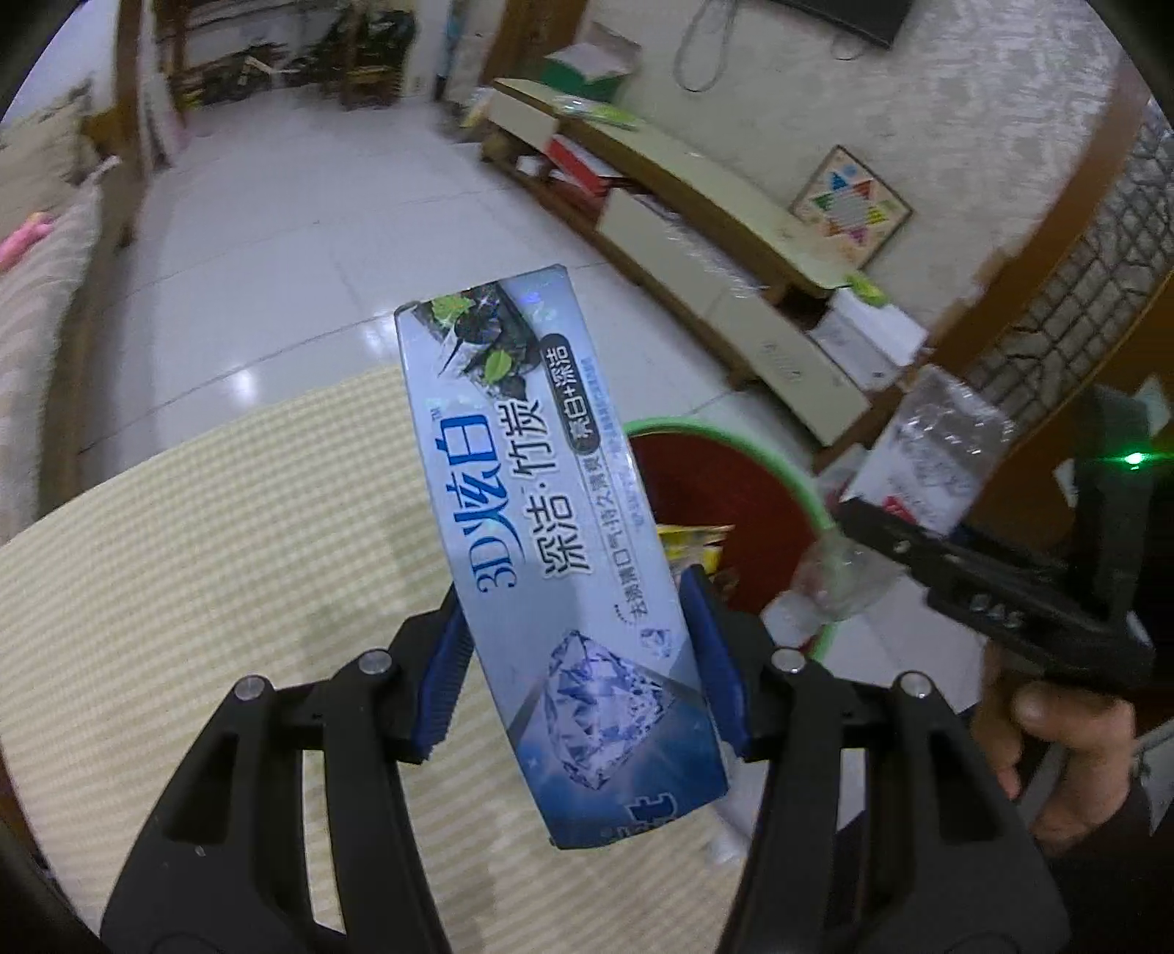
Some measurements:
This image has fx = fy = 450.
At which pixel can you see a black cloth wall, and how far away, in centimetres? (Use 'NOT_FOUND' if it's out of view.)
NOT_FOUND
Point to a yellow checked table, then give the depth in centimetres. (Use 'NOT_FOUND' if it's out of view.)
<221, 588>, 20.1 cm
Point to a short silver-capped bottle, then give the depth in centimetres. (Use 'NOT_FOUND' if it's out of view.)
NOT_FOUND
